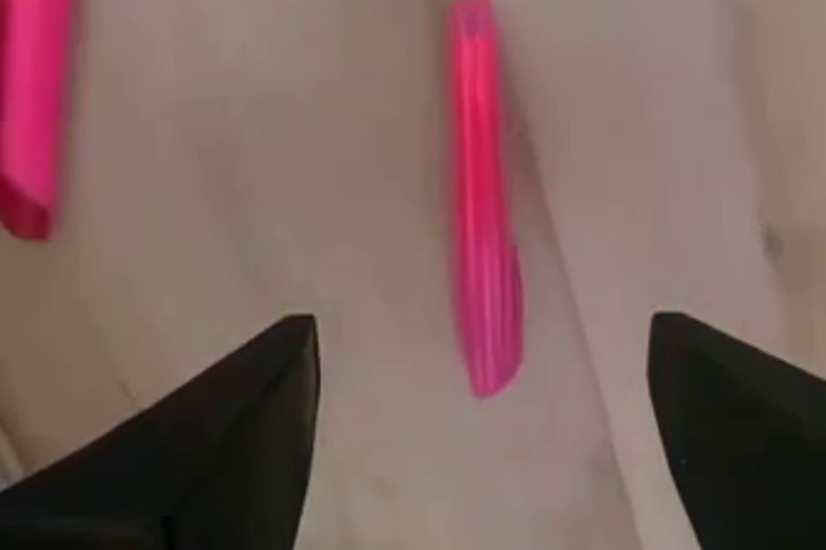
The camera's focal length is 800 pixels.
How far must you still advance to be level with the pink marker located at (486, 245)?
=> around 6.4 centimetres
